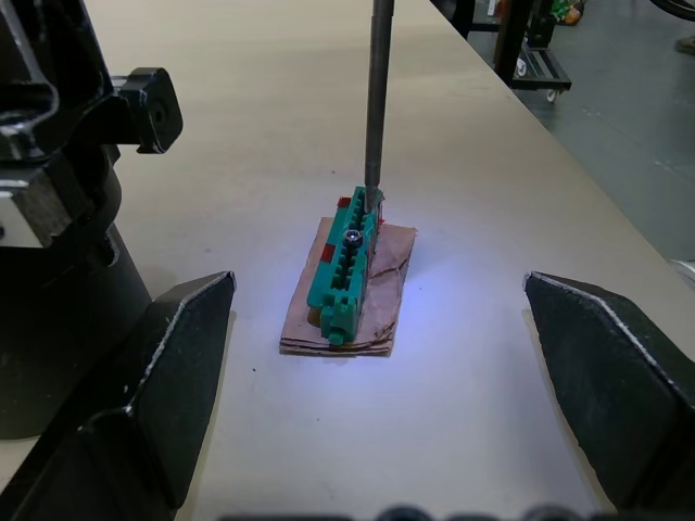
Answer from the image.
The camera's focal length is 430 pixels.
Input: Work out how far the small green ribbed block near (344, 267) is from the camera's viewpoint. Use a full sentence.
Output: The small green ribbed block near (344, 267) has a depth from the camera of 4.2 inches.
Input: What is the distance between the camera and the spot at (505, 472)? Use a full sentence.
Output: The spot at (505, 472) has a depth from the camera of 3.2 inches.
Input: How far apart are the spot at (339, 353) and the small green ribbed block near (344, 267) in real space, point to point? Use a full sentence.
Output: The spot at (339, 353) and the small green ribbed block near (344, 267) are 0.8 inches apart.
Input: Of the spot at (238, 321) and the spot at (463, 454), which lies nearer to the camera? Use a full sentence.
Output: For the spot at (238, 321) versus the spot at (463, 454), closer to the camera is the spot at (463, 454).
Input: Let me know the depth of the spot at (373, 370). Use a full sentence.
Output: From the lens, the spot at (373, 370) is about 3.9 inches away.
Input: Tell me the distance from the viewpoint to the spot at (348, 505). Use a full sentence.
Output: The spot at (348, 505) lies at roughly 3.1 inches from the camera.
Input: Need depth of the spot at (339, 353) from the camera. Use a full sentence.
Output: From the look of it, the spot at (339, 353) is 4.0 inches from the camera.
